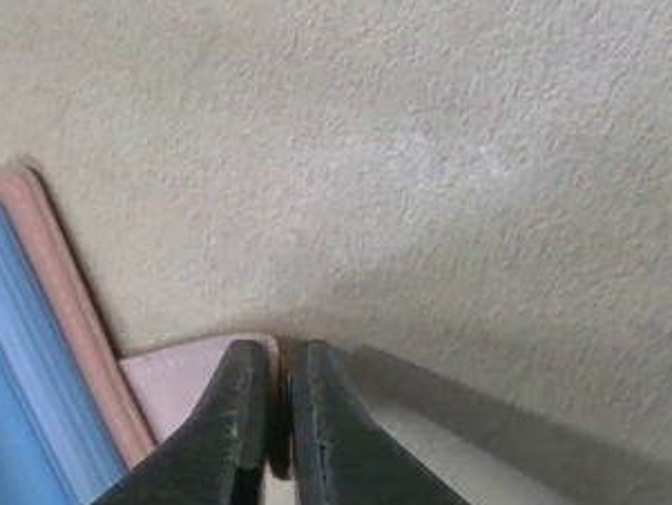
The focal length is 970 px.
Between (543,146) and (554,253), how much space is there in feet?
0.047

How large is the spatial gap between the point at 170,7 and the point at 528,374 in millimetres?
76

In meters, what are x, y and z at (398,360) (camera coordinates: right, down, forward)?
(0.009, 0.016, 0.148)

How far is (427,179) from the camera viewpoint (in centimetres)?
13.5

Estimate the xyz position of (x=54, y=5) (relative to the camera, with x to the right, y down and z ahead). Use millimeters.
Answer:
(-47, -41, 161)

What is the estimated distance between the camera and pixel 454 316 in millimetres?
140

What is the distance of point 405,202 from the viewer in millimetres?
138

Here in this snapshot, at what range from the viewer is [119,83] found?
0.523ft

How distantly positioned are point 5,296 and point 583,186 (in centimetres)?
10.8

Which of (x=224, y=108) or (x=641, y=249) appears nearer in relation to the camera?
(x=641, y=249)

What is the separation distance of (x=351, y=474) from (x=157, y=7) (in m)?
0.088

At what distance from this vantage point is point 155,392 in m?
0.179

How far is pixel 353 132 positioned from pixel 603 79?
0.036 meters

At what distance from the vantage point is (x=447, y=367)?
0.144m

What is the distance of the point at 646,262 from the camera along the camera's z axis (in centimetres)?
12.3

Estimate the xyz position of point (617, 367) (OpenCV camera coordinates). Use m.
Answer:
(0.037, 0.015, 0.130)

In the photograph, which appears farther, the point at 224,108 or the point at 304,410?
the point at 224,108

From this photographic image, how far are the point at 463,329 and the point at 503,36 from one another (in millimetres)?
42

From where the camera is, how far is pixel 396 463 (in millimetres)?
94

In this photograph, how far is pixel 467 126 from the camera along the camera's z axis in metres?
0.129
